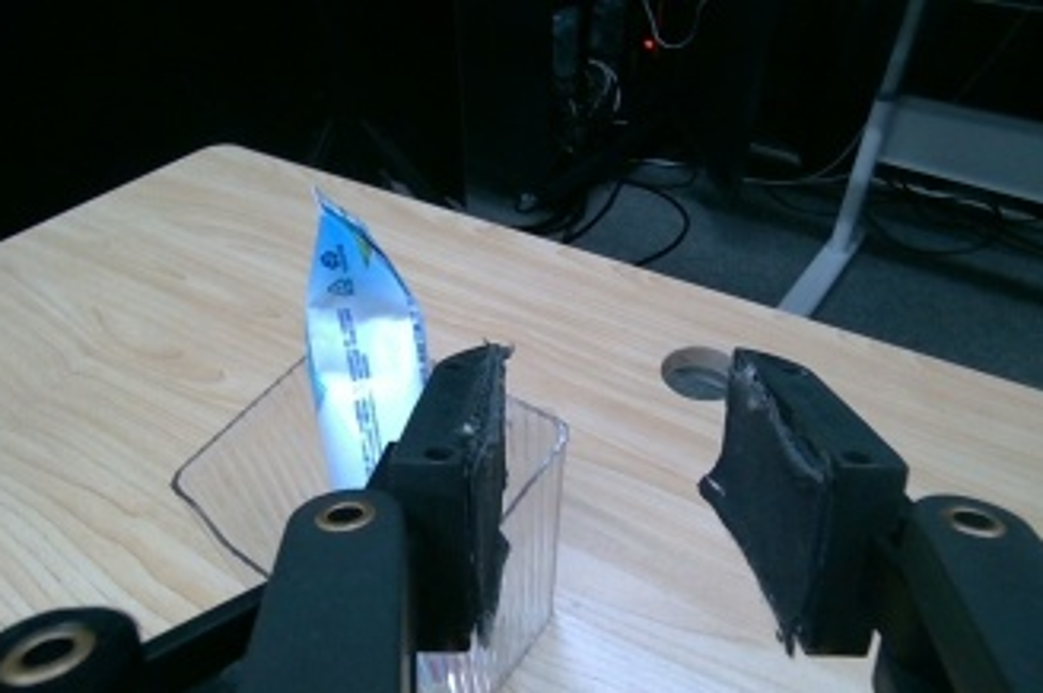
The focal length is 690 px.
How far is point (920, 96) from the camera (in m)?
1.423
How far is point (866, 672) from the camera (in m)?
0.286
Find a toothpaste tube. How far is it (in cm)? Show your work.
Pixel: (364, 322)
Opposite edges: (306, 343), (420, 331)
Apparent span = √((420 − 306)² + (343 − 331)²) = 115 px
Actual span ≈ 4.0 cm
Depth = focal length × actual span / apparent span = 690 × 4.0 / 115 = 24.0 cm
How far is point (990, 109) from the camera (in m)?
1.380
